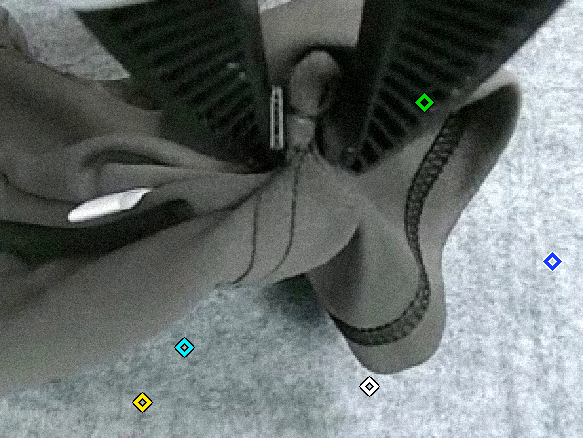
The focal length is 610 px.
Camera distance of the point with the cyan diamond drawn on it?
It's 0.199 metres away.

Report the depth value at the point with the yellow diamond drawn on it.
Around 0.190 metres.

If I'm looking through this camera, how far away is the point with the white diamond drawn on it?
0.194 metres or so.

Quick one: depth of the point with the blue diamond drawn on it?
0.217 metres.

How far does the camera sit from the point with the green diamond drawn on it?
It's about 0.104 metres away.

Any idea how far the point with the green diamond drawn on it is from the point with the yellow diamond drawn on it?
It comes to 0.135 metres.

